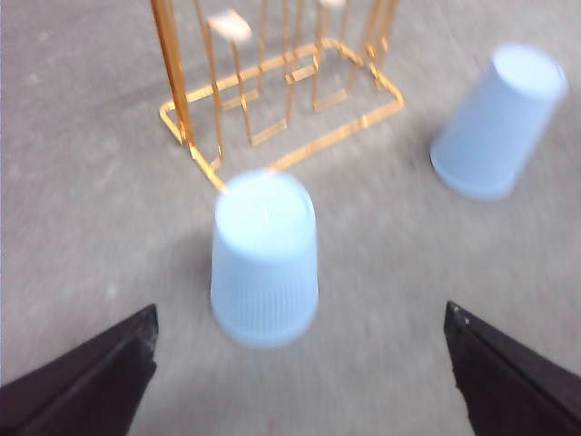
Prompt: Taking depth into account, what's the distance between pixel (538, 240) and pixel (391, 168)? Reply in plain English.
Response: The actual distance between pixel (538, 240) and pixel (391, 168) is close to 14.6 centimeters.

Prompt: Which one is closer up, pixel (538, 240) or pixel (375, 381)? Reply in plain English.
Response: Of pixel (375, 381) and pixel (538, 240), the one nearer the lens is pixel (375, 381).

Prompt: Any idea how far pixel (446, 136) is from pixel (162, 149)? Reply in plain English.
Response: Measured in 3D, the distance from pixel (446, 136) to pixel (162, 149) is 27.2 centimeters.

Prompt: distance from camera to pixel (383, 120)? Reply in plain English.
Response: Relative to the camera, pixel (383, 120) sits at a depth of 44.3 centimeters.

